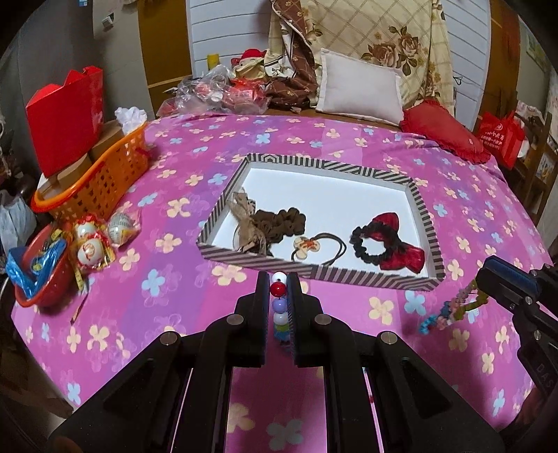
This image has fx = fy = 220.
**If you measured from the camera, how much farther would point (x=310, y=149) be than the tan bow seen at (x=251, y=230) (cm)?**
24.0

**If you measured from the camera, how much farther would point (x=382, y=66) be than the pale flower charm seen at (x=314, y=244) (cm)?**
45.6

**What's the as-the-crow-flies distance from the orange plastic basket seen at (x=101, y=178) to the tan bow seen at (x=251, y=230) (cm)?**
33.3

**I'd like the distance from the camera to the black-and-red bow scrunchie seen at (x=387, y=240). (in cm)**
27.8

**I need to know: is the orange plastic basket seen at (x=101, y=178) over 50 centimeters from the camera? (yes/no)**
No.

**Please determine how far apart the pale flower charm seen at (x=314, y=244) and point (x=382, y=66) are. (in cm)**
105.6

**Okay, the shallow striped-rim white tray seen at (x=424, y=213) versus point (x=255, y=397): which one's closer to the camera?**
point (x=255, y=397)

